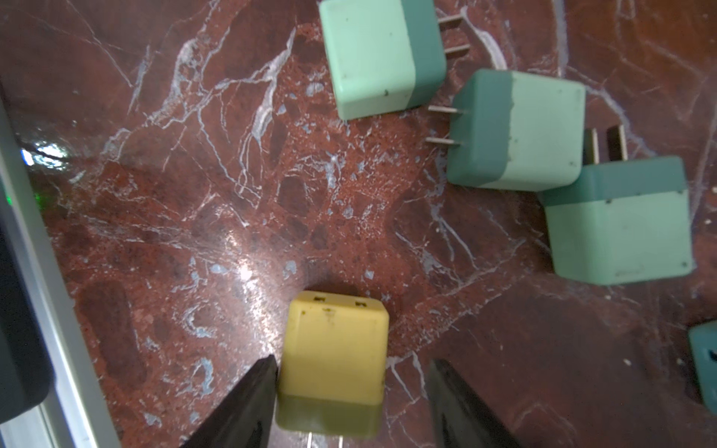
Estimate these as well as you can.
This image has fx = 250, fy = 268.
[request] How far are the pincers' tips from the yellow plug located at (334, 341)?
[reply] Distance is 12 millimetres.
